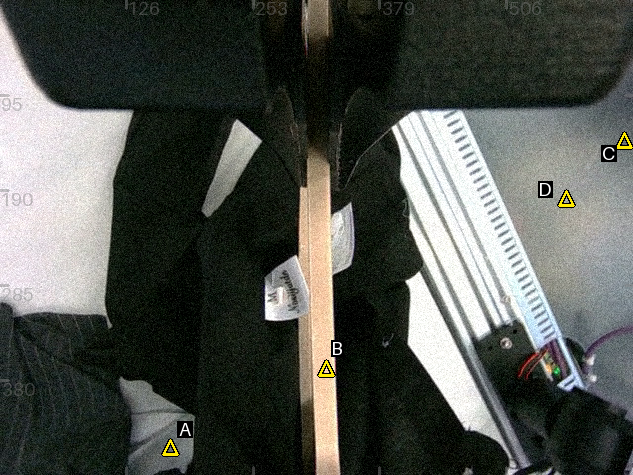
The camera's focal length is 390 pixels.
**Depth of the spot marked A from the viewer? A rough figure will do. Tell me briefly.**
About 380 millimetres from the camera.

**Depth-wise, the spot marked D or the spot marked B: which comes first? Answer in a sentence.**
The spot marked B sits closer.

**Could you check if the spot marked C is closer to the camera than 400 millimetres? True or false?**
False

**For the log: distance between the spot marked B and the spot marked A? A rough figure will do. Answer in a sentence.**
I get 352 millimetres.

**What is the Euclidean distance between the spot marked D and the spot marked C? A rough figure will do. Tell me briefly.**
Estimated: 123 millimetres.

